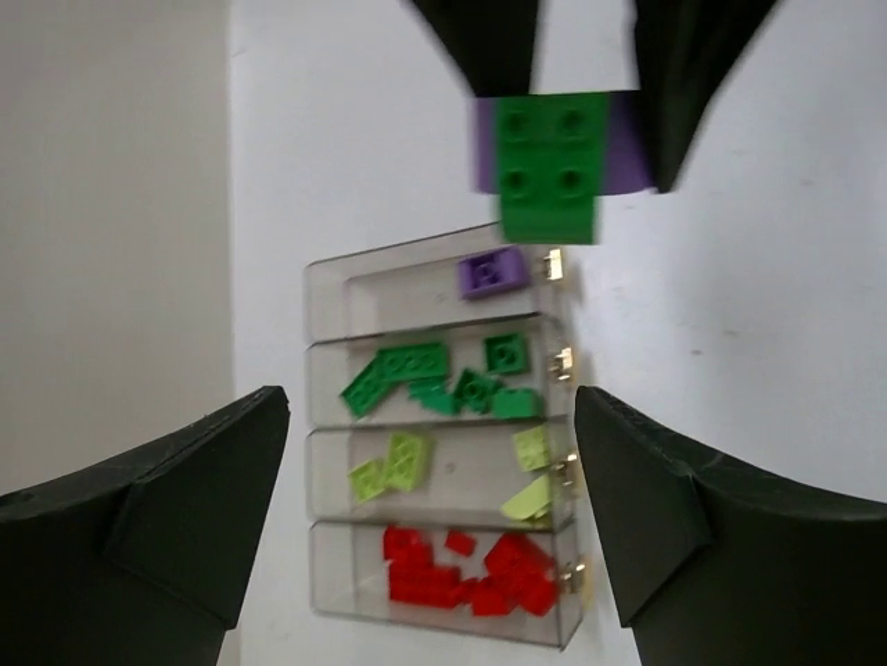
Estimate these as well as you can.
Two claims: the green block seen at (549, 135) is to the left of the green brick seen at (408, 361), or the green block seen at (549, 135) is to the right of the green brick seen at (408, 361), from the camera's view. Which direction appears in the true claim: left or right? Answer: Right
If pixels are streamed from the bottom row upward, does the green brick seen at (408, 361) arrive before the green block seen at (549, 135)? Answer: Yes
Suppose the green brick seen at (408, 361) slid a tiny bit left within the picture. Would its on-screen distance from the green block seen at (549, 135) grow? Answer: Yes
